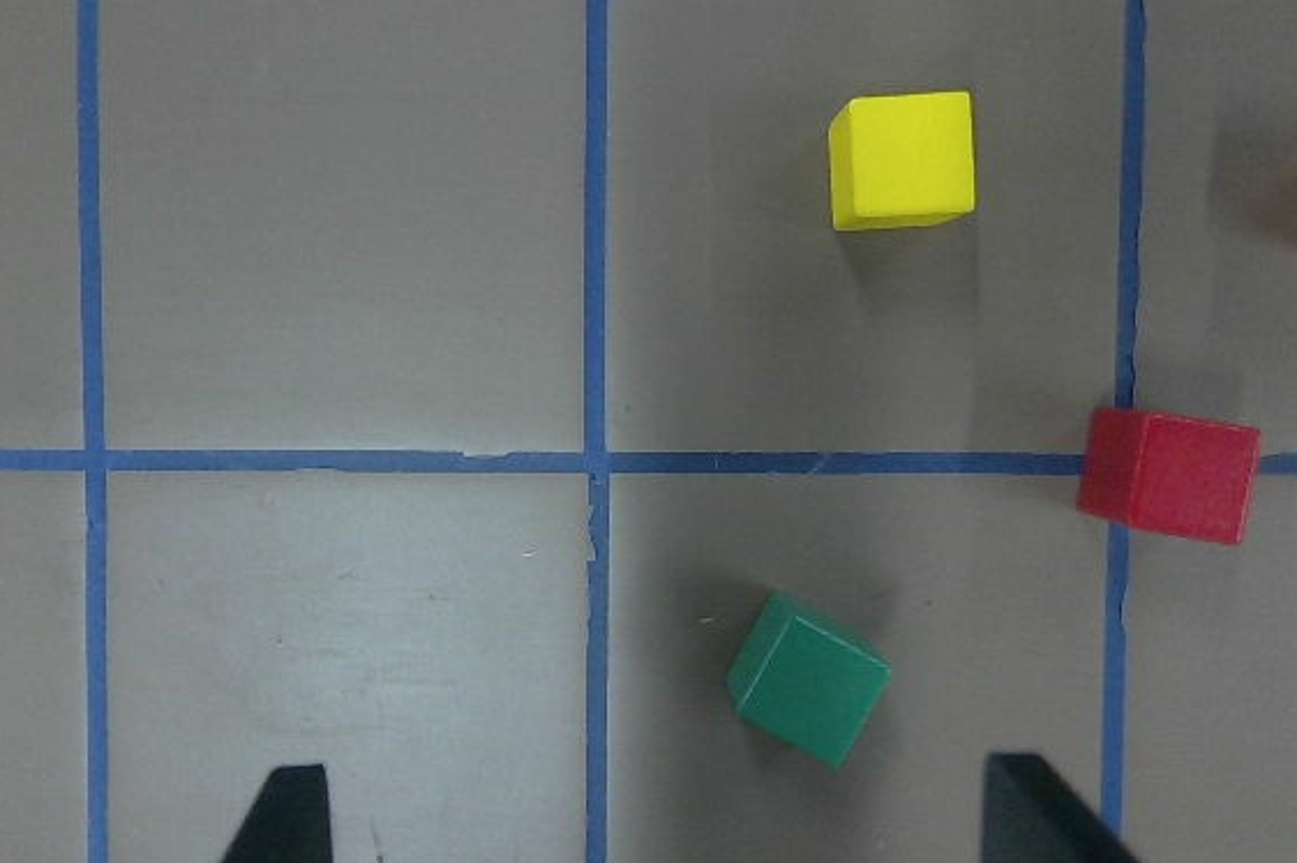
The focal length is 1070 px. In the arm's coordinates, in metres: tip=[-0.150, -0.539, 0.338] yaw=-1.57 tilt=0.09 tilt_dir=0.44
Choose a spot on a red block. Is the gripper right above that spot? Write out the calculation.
Red block: at (1166, 474)
Spot straight below the gripper: (619, 500)
Error right in the image ≈ 0.225 m
Error up in the image ≈ 0.015 m
Image right, in the arm's axes = (cos(yaw), sin(yaw)) = (cos(-1.57), sin(-1.57)) = (0.001, -1.000)
Image up, in the arm's axes = (-sin(yaw), cos(yaw)) = (1.000, 0.001)
Move = error right · image right + error up · image up = 0.225 · (0.001, -1.000) + 0.015 · (1.000, 0.001) = (0.015, -0.225) m
Goal = tip + move = (-0.150, -0.539) + (0.015, -0.225) = (-0.135, -0.764) m
Length of the move = √(0.015² + (-0.225)²) = 0.225 m
Lined up (within 0.02 m)? 0.225 ≥ 0.02, so no
